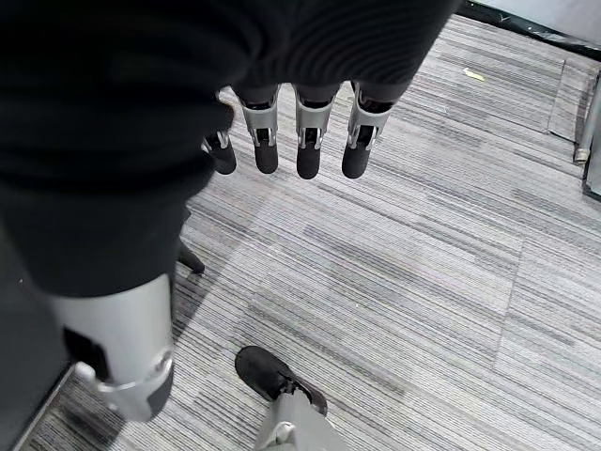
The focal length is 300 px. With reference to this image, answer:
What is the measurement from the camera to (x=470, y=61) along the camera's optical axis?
838 millimetres

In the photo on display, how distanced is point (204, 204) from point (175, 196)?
24.91 inches

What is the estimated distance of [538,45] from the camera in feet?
2.833

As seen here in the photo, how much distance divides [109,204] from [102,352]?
0.044 metres

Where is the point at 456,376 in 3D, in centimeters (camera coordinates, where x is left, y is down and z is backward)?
(-30.1, 24.0, -51.6)

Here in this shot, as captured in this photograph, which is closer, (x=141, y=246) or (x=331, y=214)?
(x=141, y=246)

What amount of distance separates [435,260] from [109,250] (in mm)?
642

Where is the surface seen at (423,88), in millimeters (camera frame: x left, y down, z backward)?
(-373, -407, -799)

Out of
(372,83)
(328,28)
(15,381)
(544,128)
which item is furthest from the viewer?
(544,128)

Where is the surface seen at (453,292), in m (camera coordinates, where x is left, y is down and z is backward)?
(-0.327, 0.104, -0.574)

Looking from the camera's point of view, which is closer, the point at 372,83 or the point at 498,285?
the point at 372,83

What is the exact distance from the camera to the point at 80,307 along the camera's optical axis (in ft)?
0.220

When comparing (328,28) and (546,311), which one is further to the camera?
(546,311)

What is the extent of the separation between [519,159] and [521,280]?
0.309 m

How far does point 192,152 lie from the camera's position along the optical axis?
62 millimetres

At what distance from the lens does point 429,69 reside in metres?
0.827

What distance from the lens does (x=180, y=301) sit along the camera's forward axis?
58.7 cm

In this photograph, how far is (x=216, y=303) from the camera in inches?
23.00

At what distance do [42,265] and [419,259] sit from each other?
634mm

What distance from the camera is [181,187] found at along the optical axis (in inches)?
2.51

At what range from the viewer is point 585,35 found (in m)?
0.814

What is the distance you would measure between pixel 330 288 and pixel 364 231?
0.150 meters

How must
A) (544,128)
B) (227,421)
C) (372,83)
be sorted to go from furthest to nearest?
(544,128) > (227,421) > (372,83)
